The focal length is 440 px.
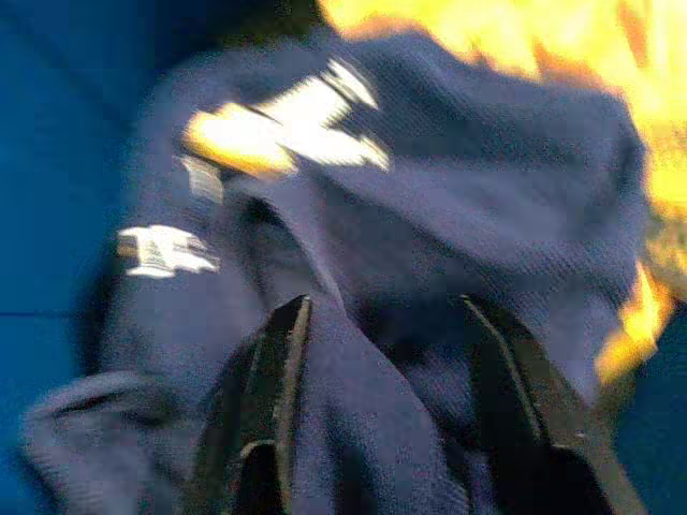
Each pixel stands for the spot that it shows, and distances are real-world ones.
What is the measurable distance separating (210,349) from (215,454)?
0.153 ft

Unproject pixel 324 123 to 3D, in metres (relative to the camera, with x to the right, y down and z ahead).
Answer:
(-0.007, -0.044, 0.150)

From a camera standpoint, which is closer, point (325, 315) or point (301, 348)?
point (301, 348)

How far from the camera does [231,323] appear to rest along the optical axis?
12.1 cm

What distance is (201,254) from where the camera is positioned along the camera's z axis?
5.21 inches

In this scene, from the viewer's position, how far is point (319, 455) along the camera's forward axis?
0.095 meters

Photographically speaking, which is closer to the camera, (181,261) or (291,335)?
(291,335)

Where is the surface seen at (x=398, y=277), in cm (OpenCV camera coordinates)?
(1.6, 0.7, 12.4)

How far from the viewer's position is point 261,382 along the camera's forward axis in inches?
3.07

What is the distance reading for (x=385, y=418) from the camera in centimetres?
9.9

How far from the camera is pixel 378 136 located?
144mm

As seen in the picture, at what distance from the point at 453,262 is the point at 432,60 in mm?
73

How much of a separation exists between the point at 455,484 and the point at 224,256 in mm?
88

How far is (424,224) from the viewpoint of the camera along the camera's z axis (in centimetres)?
11.4

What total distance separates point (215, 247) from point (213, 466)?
0.258 feet

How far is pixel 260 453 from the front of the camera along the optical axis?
67 millimetres

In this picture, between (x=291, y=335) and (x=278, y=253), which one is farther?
(x=278, y=253)

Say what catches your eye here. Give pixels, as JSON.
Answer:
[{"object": "navy garment", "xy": [430, 193]}, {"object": "tan garment", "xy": [559, 44]}]
